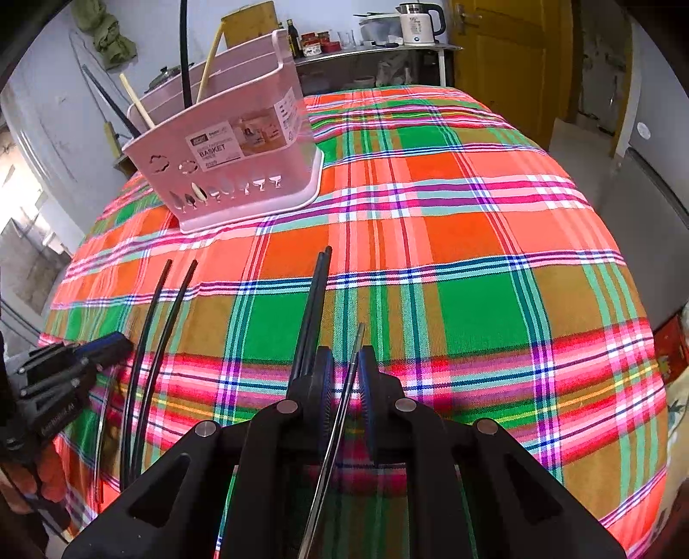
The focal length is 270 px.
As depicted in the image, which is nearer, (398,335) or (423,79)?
(398,335)

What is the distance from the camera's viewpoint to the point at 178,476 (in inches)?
1.92

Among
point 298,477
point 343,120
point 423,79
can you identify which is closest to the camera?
point 298,477

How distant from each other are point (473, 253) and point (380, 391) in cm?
10.2

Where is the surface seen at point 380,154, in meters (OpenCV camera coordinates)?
(0.034, -0.123, 0.220)

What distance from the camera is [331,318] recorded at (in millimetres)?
142

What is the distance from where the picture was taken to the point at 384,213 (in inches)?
6.95

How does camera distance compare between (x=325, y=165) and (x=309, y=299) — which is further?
(x=325, y=165)

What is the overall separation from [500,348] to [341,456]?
90 millimetres

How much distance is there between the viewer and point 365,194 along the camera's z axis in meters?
0.192

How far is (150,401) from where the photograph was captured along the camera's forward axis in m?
0.132

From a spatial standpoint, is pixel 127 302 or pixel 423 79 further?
pixel 423 79

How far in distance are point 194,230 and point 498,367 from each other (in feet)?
0.849

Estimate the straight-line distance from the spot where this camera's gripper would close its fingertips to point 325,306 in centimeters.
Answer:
3.4

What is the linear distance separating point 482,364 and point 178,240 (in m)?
0.262

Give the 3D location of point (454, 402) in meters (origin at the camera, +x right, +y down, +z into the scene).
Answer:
(0.050, 0.052, 0.104)

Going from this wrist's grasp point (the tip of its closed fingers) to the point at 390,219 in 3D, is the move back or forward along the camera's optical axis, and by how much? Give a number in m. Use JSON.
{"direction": "forward", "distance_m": 0.042}

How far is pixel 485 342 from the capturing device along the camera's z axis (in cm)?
11.4

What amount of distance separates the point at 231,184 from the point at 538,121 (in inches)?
77.31

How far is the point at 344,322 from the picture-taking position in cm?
13.9

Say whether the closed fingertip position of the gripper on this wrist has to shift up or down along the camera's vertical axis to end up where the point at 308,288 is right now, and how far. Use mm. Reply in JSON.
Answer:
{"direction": "up", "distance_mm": 37}

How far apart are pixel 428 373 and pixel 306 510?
0.287 ft

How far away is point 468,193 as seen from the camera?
0.558 ft

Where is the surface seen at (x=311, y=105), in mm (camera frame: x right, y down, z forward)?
(-54, -320, 379)

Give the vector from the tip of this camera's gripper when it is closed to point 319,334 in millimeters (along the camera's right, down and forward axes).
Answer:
(-13, -12, 9)

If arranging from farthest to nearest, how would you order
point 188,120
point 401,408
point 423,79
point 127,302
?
point 423,79
point 127,302
point 188,120
point 401,408

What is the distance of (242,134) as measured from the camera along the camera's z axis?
5.87 inches
